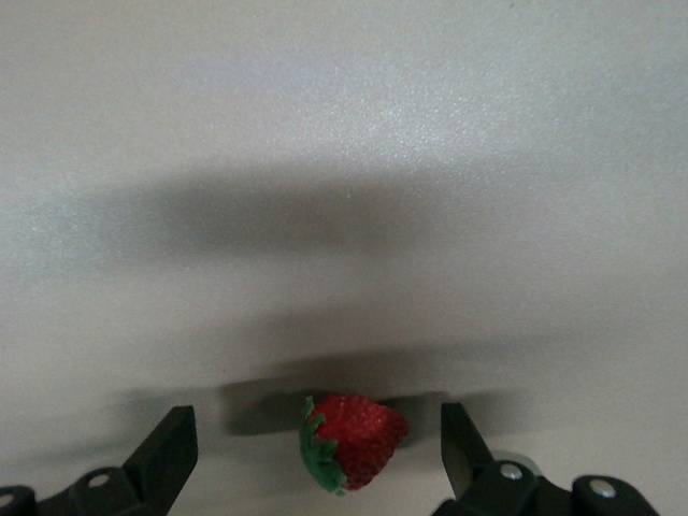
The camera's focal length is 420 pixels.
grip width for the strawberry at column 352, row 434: 3.0 centimeters.
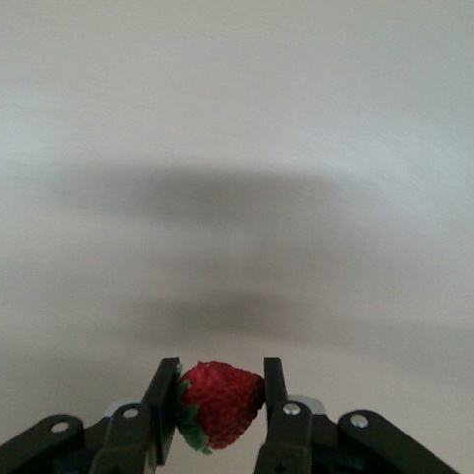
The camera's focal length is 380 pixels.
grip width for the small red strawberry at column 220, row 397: 2.8 centimeters.
